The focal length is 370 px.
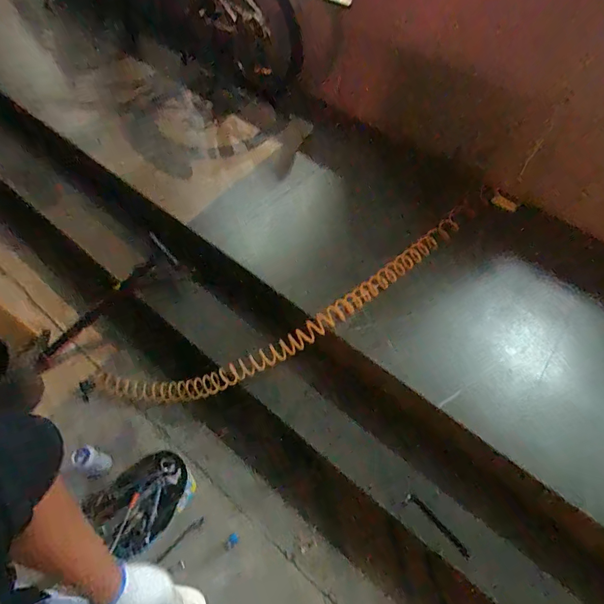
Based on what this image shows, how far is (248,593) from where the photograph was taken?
1.148 metres

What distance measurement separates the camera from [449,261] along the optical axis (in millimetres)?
1420

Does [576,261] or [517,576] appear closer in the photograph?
[517,576]

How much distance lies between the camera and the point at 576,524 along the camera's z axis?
3.378 ft

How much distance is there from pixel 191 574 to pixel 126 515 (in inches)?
10.35

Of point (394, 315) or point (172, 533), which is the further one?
point (394, 315)

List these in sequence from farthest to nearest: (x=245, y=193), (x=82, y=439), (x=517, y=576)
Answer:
(x=245, y=193) > (x=82, y=439) > (x=517, y=576)

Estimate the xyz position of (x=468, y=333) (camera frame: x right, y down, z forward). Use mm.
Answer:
(611, 116, 1371)

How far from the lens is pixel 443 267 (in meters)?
1.424

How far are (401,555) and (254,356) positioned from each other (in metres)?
0.769

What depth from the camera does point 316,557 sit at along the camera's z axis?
118.9 centimetres

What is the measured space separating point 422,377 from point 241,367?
25.83 inches

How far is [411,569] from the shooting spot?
1.136m

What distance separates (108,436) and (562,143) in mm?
1866

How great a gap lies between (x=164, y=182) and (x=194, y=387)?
3.070 ft

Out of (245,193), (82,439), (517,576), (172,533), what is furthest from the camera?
(245,193)

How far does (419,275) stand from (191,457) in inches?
41.99

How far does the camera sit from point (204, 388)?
133.4cm

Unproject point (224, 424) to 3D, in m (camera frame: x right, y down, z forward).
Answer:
(-0.279, 0.440, 1.349)

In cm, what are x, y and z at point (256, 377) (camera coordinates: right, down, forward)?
(-16.4, 27.4, 134.8)

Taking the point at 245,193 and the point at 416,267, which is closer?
the point at 416,267

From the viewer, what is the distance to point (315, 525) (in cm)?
122.9

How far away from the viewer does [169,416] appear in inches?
53.74
